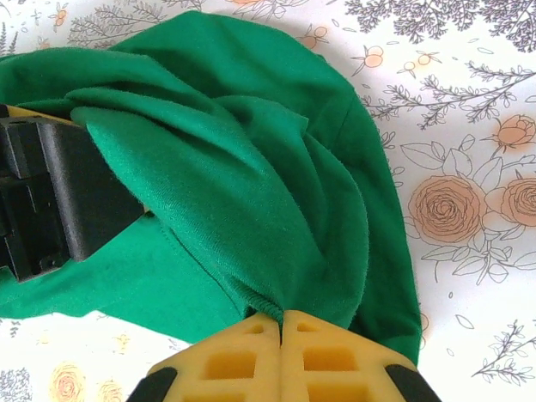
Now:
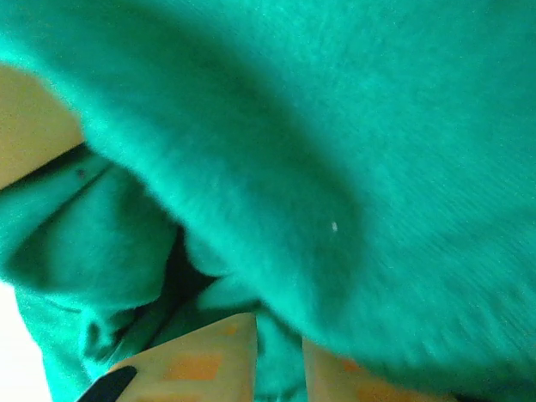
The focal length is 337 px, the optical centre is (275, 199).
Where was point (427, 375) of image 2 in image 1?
on the gripper
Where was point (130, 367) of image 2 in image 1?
on the gripper
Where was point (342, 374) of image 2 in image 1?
on the gripper
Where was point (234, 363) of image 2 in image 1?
on the gripper
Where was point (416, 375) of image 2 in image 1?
on the gripper
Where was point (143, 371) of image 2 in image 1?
on the gripper
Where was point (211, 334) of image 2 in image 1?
on the gripper
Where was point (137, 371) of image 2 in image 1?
on the gripper
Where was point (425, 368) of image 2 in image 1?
on the gripper
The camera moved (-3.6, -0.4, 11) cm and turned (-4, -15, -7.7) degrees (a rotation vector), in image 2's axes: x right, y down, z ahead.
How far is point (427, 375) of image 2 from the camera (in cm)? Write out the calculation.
In image 1: it moves with the camera, so can't triangulate
Depth by eye ≈ 6.0 cm
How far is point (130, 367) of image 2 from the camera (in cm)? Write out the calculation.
In image 1: it moves with the camera, so can't triangulate
Depth by eye ≈ 6.4 cm
